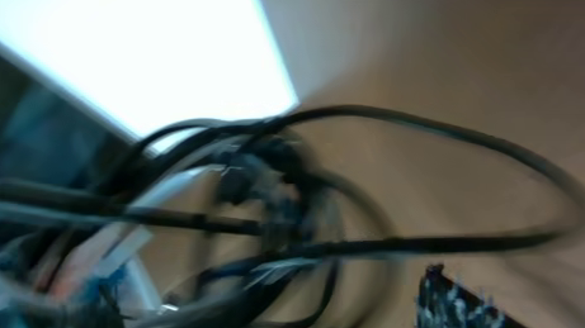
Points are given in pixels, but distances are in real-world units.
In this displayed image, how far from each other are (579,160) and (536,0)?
0.097 metres

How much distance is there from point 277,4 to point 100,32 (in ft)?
0.896

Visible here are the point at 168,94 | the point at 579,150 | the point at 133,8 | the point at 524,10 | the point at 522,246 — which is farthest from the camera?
the point at 168,94

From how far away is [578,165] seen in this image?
0.242m

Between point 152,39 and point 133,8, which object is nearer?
point 133,8

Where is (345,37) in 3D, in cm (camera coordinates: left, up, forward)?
(-5.5, 13.4, 44.3)

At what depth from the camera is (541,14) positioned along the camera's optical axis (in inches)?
7.72

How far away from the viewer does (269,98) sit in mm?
1009

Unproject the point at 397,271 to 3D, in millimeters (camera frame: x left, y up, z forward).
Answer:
(-233, -242, 942)

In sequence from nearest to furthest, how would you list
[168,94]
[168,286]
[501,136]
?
1. [501,136]
2. [168,94]
3. [168,286]

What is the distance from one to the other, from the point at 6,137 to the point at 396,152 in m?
1.197

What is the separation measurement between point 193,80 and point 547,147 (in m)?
0.673

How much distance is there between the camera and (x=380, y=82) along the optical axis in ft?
1.436

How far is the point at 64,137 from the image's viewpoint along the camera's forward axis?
1259 mm

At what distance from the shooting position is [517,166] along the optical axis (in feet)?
0.982

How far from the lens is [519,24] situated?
8.33 inches

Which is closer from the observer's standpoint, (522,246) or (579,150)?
(579,150)

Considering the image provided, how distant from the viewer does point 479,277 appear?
56.4 centimetres

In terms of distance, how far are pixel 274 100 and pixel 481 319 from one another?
3.214ft

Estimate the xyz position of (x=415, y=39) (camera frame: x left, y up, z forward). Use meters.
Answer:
(-0.090, 0.092, 0.314)

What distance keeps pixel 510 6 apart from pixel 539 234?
20.0 cm

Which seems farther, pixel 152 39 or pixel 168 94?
pixel 168 94

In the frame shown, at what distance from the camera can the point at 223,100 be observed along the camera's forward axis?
0.921m
